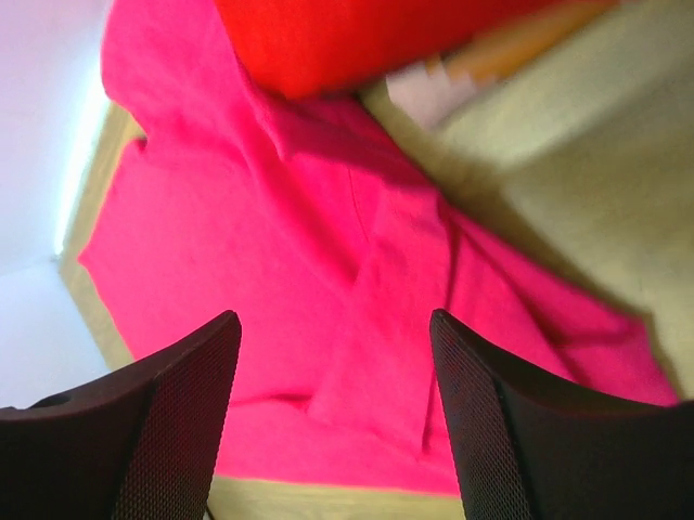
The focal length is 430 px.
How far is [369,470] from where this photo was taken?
325mm

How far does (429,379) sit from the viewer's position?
24.7 centimetres

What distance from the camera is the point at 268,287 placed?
332 millimetres

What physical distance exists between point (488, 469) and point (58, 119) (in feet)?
1.762

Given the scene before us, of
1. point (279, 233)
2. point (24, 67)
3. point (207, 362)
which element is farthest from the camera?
point (24, 67)

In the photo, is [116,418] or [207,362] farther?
[207,362]

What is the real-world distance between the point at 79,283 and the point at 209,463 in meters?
0.754

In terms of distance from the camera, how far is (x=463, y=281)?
0.687ft

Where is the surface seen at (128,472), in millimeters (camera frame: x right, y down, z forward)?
(-39, 37, 73)

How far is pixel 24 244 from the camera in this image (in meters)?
0.710

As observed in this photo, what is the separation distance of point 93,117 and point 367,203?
37.4 cm

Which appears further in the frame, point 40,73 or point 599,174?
point 40,73

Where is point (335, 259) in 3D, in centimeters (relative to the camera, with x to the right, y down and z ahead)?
(-0.9, -0.2, 25.9)

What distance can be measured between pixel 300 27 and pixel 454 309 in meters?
0.146

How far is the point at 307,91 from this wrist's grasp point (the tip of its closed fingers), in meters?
0.096

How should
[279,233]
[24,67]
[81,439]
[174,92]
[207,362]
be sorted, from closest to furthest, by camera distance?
[81,439]
[207,362]
[279,233]
[174,92]
[24,67]

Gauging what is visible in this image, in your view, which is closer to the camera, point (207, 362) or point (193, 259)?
point (207, 362)

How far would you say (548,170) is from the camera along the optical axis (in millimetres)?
168

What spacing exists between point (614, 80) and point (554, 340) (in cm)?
10.6

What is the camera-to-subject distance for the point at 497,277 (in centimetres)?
19.5

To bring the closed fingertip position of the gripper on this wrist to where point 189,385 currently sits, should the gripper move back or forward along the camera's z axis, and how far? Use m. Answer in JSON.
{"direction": "back", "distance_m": 0.049}

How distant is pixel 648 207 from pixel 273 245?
226mm

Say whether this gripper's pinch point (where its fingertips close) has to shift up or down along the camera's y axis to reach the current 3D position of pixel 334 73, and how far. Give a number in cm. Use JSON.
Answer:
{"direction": "up", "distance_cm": 9.0}

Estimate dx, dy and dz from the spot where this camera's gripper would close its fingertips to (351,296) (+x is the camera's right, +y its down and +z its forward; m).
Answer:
(0.007, 0.002, 0.117)

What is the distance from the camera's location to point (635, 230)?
0.510 ft

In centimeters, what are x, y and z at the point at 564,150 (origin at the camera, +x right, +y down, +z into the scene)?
(8.2, -4.3, 16.2)

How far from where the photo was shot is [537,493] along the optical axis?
6.6 cm
